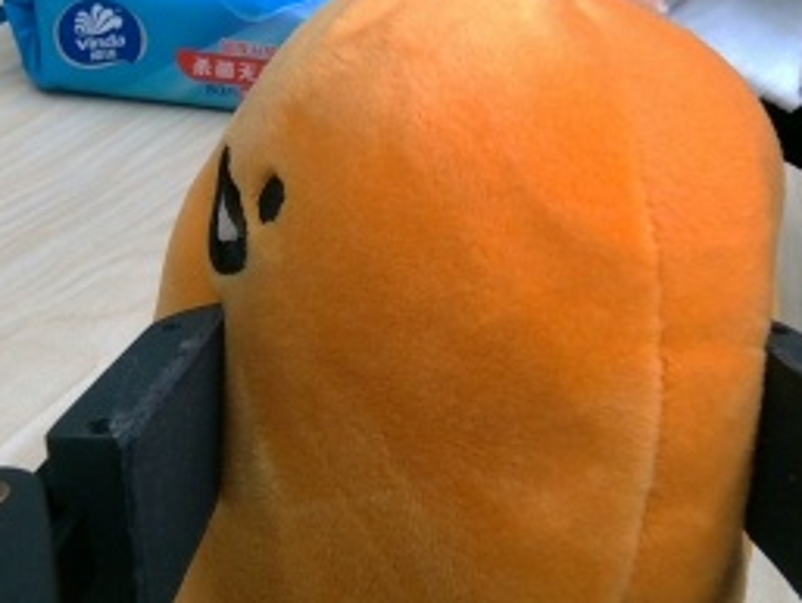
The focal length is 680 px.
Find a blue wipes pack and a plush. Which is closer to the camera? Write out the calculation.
Blue wipes pack: at (151, 14), depth: about 27.8 cm
Plush: at (479, 220), depth: about 6.5 cm
Compare the depths: 6.5 < 27.8
Closer to the camera: plush
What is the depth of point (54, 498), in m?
0.063
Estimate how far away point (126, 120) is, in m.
0.294
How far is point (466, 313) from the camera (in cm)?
6.5
